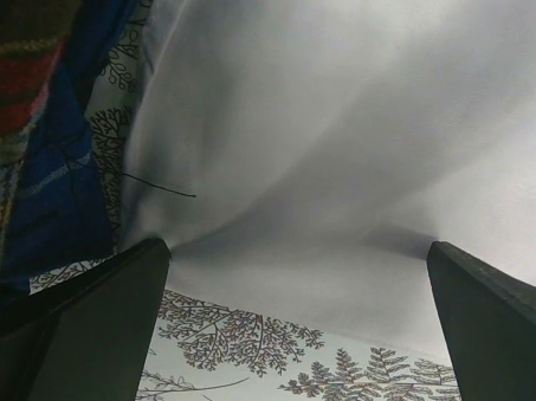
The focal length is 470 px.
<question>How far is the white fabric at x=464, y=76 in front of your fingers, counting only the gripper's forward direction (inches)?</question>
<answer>~0.9 inches</answer>
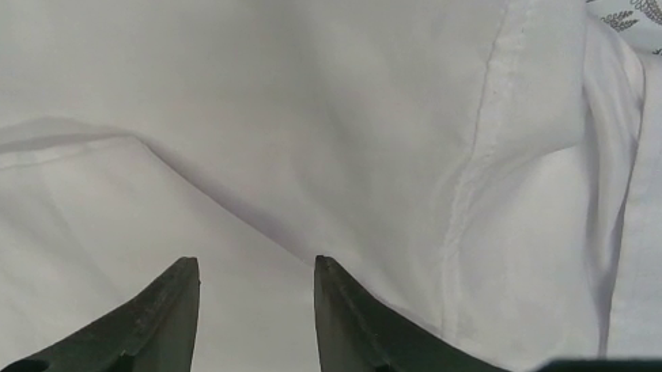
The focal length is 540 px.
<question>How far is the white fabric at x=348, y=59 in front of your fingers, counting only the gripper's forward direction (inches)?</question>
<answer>~3.3 inches</answer>
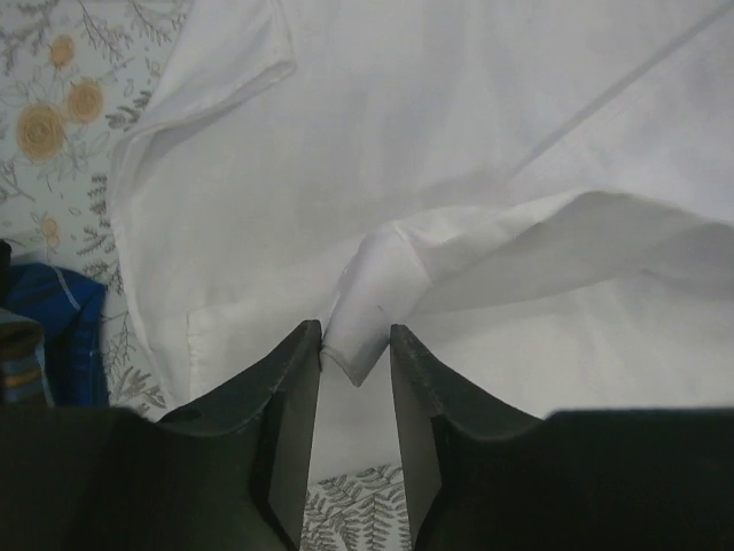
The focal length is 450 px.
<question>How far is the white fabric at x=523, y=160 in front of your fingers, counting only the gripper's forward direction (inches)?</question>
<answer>~4.7 inches</answer>
